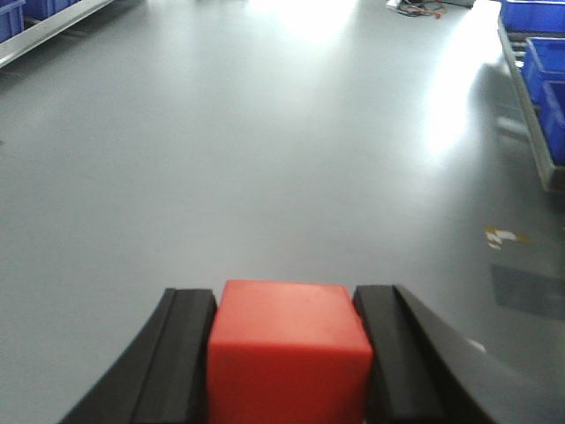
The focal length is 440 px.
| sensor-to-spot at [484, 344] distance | 124 centimetres. |
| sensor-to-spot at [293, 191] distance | 171 centimetres. |
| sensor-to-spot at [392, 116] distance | 222 centimetres. |
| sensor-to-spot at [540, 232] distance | 163 centimetres. |
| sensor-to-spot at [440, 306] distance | 135 centimetres. |
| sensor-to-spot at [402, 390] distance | 9 centimetres. |
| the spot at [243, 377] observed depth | 9 centimetres. |
